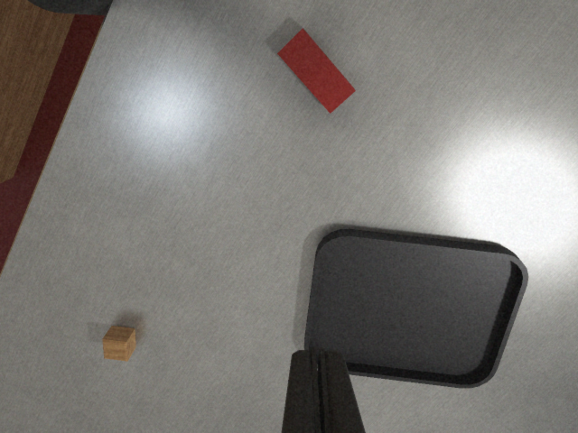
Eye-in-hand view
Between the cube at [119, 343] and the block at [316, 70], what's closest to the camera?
block
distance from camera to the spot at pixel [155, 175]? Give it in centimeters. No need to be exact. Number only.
38
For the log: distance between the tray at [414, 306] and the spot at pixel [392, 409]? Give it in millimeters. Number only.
129
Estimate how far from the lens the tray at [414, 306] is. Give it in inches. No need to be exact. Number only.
16
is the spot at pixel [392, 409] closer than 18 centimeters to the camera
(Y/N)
N.
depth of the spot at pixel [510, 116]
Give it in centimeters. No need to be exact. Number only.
34
